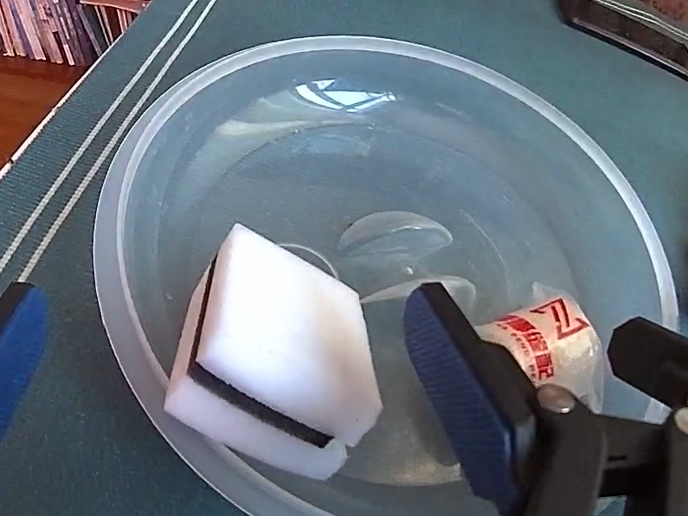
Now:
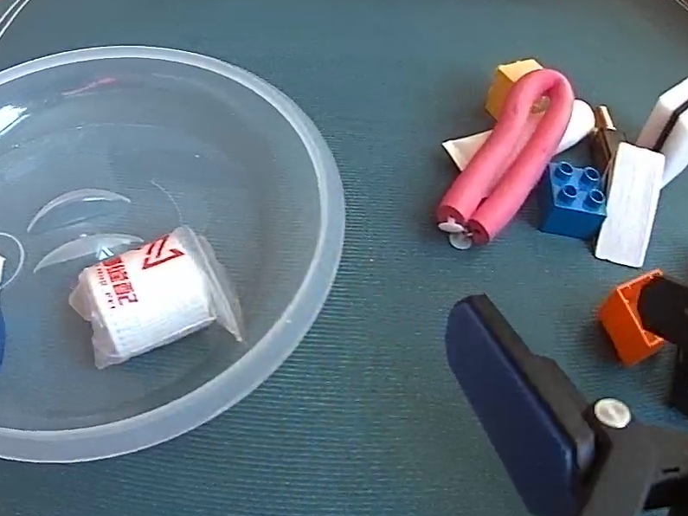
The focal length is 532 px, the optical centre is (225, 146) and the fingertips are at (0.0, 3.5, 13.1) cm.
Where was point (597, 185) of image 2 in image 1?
out of view
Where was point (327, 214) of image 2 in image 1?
[665, 302]
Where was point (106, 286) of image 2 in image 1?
[529, 356]
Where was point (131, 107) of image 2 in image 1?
[433, 123]
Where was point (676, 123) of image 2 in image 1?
out of view
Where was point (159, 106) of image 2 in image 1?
[464, 129]
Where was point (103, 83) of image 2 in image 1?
[410, 86]
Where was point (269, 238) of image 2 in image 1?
[594, 310]
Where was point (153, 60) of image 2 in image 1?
[473, 77]
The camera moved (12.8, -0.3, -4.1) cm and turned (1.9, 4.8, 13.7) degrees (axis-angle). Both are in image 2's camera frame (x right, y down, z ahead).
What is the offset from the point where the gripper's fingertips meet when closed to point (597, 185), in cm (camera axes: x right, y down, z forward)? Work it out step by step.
Same point in image 1: out of view, so can't triangulate
Depth ≈ 21.9 cm
Right of the camera ≈ 18.7 cm
Down from the camera ≈ 2.0 cm
From the fingertips = (right, down, depth) - fingertips = (18.7, 2.0, 21.9) - (0.0, 3.5, 13.1) = (18.7, -1.5, 8.8) cm
Between the fingers? no
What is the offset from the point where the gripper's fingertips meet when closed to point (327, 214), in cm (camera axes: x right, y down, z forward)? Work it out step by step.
Same point in image 1: (665, 302)
Lens distortion: too large to triangulate
Depth ≈ 19.9 cm
Right of the camera = (x - centre x) * depth / focal length = (327 - 225) * 19.9 / 532 = 3.8 cm
Down from the camera = (y - centre y) * depth / focal length = (214 - 146) * 19.9 / 532 = 2.5 cm
From the fingertips = (right, down, depth) - fingertips = (3.8, 2.5, 19.9) - (0.0, 3.5, 13.1) = (3.8, -1.0, 6.8) cm
Between the fingers? no
